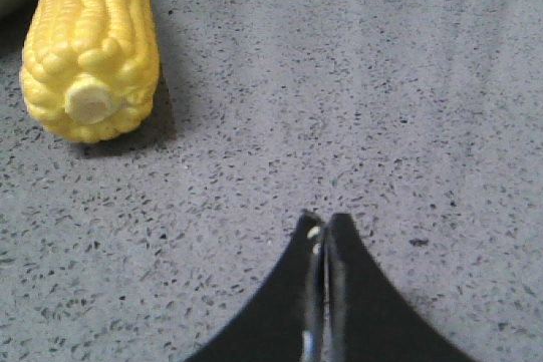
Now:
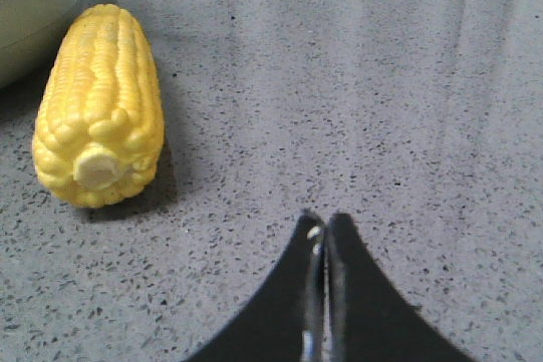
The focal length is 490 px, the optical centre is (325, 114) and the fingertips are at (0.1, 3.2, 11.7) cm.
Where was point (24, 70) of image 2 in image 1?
[11, 6]
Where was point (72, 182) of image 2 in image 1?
[64, 115]
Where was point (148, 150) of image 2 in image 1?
[142, 83]
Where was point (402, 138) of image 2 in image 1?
[409, 76]
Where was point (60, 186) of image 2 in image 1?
[52, 119]
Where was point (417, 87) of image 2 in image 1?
[424, 25]
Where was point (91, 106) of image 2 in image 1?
[80, 34]
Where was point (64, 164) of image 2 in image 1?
[54, 96]
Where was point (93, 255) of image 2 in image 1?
[90, 190]
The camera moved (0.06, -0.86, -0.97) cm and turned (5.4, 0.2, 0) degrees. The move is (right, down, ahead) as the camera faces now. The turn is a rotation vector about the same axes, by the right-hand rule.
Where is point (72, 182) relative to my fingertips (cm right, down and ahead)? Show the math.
Match in image 1: (64, 115)
Lens distortion: small
Without the rotation = (64, 115) rotated by (-5.4, -0.2, 0) degrees = (61, 161)
Parallax in y = 161 - 182 = -21 px
Pixels from centre = 161 - 114 = 47 px
Depth = (focal length · move down - pixels from centre · move ahead) / parallax = (490 · (-0.86) - 47 · (-0.97)) / (-21) = (-421.4 - (-45.59)) / (-21) = -375.81 / (-21) = 17.9 cm
Right of the camera ≈ -9.1 cm
Down from the camera ≈ 2.4 cm
From the fingertips = (right, down, depth) - fingertips = (-9.1, 2.4, 17.9) - (0.1, 3.2, 11.7) = (-9.2, -0.8, 6.2) cm
Between the fingers? no
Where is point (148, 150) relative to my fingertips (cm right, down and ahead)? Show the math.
Match in image 1: (142, 83)
Lens distortion: small
Without the rotation = (142, 83) rotated by (-5.4, -0.2, 0) degrees = (140, 129)
Parallax in y = 129 - 150 = -21 px
Pixels from centre = 129 - 114 = 15 px
Depth = (focal length · move down - pixels from centre · move ahead) / parallax = (490 · (-0.86) - 15 · (-0.97)) / (-21) = (-421.4 - (-14.55)) / (-21) = -406.85 / (-21) = 19.4 cm
Right of the camera = (x - centre x) · depth / focal length = (148 - 325) · 19.4 / 490 = -7.0 cm
Down from the camera = (y - centre y) · depth / focal length = (150 - 114) · 19.4 / 490 = 1.4 cm
From the fingertips = (right, down, depth) - fingertips = (-7.0, 1.4, 19.4) - (0.1, 3.2, 11.7) = (-7.1, -1.8, 7.7) cm
Between the fingers? no
